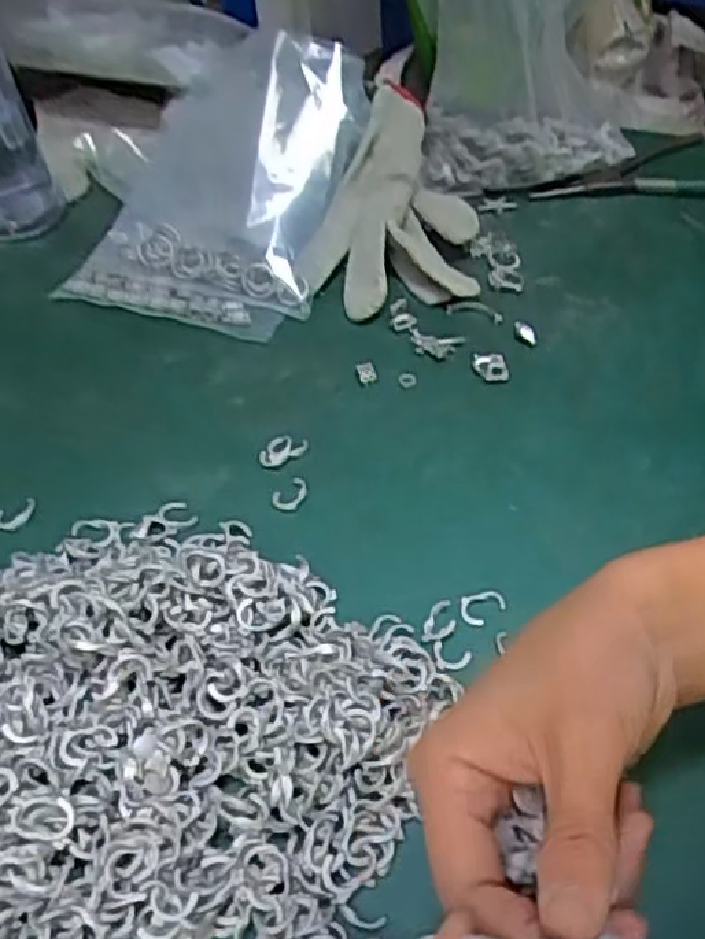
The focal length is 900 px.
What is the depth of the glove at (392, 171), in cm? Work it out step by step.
Opposite edges: (383, 64), (383, 304)
Physical size ≈ 16.9 cm
Size in the image = 304 − 64 = 240 px
Depth = focal length × physical size ÷ size in the image = 900 × 16.9 ÷ 240 = 63.4 cm
